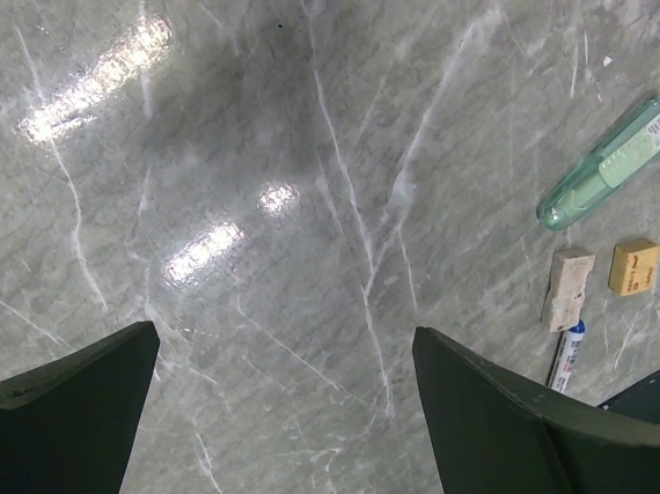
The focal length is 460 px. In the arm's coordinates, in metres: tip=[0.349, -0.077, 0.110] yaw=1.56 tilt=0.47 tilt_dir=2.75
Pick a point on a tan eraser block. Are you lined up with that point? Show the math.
Tan eraser block: pixel (572, 265)
Spot straight below the gripper: (256, 232)
Gap right in the picture ≈ 0.190 m
Gap up in the picture ≈ -0.028 m
Picture right, in the arm's axes = (cos(yaw), sin(yaw)) = (cos(1.56), sin(1.56)) = (0.011, 1.000)
Picture up, in the arm's axes = (-sin(yaw), cos(yaw)) = (-1.000, 0.011)
Move = gap right × picture right + gap up × picture up = 0.190 × (0.011, 1.000) + (-0.028) × (-1.000, 0.011) = (0.030, 0.190) m
Goal = tip + move = (0.349, -0.077) + (0.030, 0.190) = (0.379, 0.113) m
Length of the move = √(0.030² + 0.190²) = 0.192 m
Lined up (within 0.02 m)? 0.192 ≥ 0.02, so no
